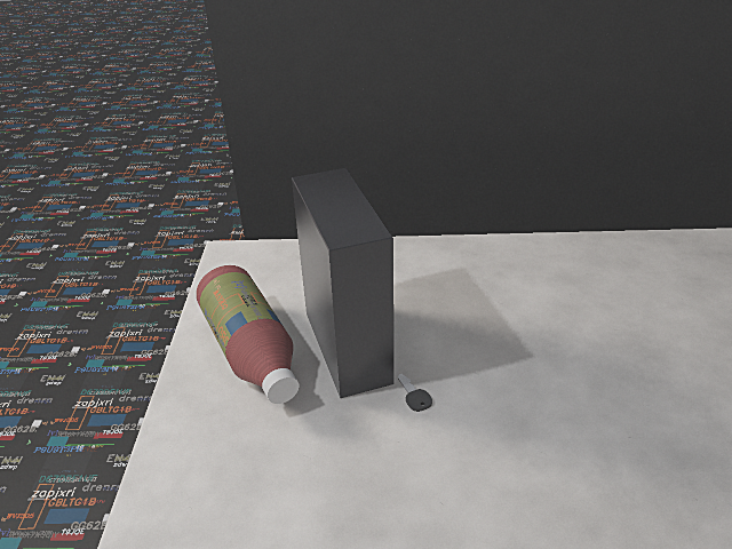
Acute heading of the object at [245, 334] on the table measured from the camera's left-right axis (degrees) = 62 deg
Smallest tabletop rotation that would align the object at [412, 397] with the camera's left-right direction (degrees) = 65 deg
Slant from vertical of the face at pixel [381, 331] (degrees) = 0 deg
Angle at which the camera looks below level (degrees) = 37 deg
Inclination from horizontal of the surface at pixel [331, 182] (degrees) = 0 deg
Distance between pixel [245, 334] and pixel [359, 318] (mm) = 113 millimeters
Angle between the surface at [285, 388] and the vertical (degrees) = 0 deg
